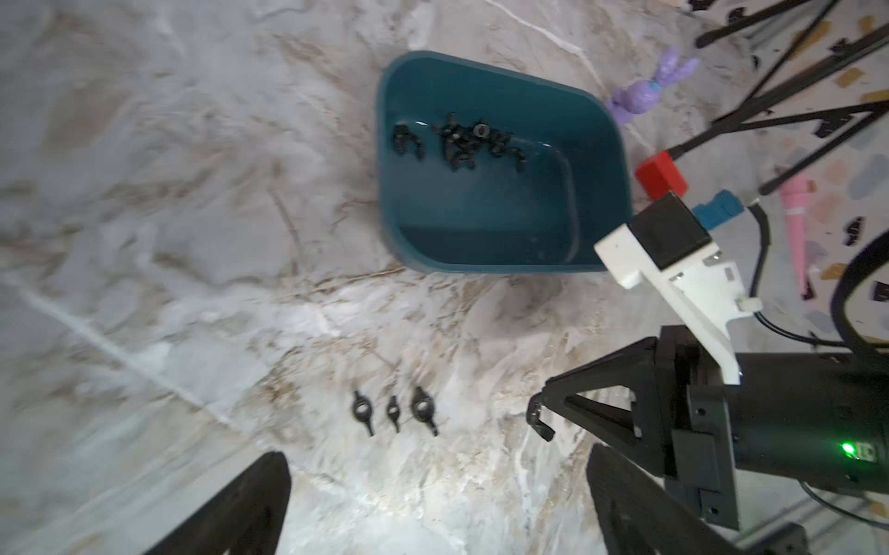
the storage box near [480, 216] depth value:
12.2 in
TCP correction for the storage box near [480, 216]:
right by 1.6 in, up by 0.3 in
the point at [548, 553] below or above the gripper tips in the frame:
below
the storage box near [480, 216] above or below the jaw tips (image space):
above
